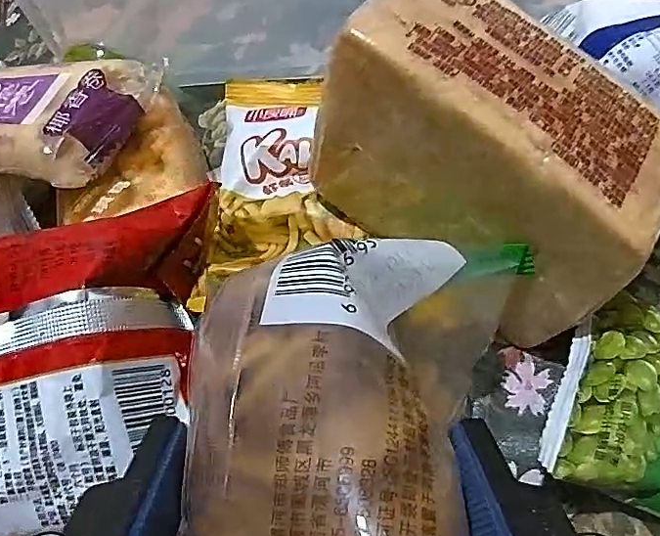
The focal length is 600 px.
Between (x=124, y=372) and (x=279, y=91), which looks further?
(x=279, y=91)

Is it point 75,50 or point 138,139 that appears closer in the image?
point 138,139

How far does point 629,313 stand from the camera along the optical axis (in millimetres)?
124

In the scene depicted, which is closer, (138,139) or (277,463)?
(277,463)

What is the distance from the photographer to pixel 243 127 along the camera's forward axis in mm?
177

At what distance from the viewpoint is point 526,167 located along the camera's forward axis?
104mm

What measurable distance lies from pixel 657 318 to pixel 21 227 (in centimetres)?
21.2

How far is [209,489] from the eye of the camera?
93 millimetres

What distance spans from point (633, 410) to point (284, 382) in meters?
0.068

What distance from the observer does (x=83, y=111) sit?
0.168 meters

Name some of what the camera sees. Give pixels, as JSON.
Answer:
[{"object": "clear brown snack pack", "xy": [323, 452]}]

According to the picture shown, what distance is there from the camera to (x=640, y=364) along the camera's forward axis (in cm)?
11.1

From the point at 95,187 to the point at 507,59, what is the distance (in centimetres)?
12.5

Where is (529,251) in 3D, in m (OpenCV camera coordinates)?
(0.040, -0.003, 0.117)

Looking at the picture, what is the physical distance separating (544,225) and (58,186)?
0.140 m

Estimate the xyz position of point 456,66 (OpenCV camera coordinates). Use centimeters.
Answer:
(2.4, -3.8, 10.8)

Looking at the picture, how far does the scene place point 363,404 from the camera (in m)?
0.093

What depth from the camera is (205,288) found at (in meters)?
0.153
